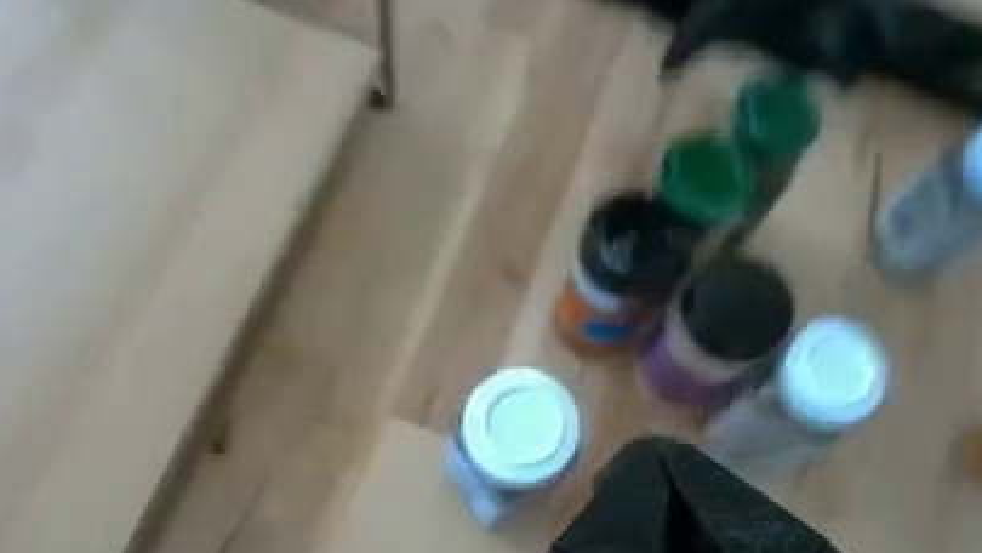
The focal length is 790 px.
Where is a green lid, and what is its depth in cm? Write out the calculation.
Location: (706, 180)
Endpoints: (660, 180), (750, 180)
Span in the image = 750 - 660 = 90 px
Actual span: about 4.1 cm
Depth = focal length * actual span / span in the image = 790 * 4.1 / 90 = 36.0 cm
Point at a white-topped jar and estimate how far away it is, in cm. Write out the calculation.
Location: (512, 449)
Endpoints: (476, 385), (545, 488)
Span in the image = sqrt((545 - 476)^2 + (488 - 385)^2) = 124 px
Actual span: about 4.7 cm
Depth = focal length * actual span / span in the image = 790 * 4.7 / 124 = 29.9 cm
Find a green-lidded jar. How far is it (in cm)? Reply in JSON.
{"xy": [777, 120], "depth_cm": 36.0}
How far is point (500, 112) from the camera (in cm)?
47.3
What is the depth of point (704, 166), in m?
0.354
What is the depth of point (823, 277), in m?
0.474
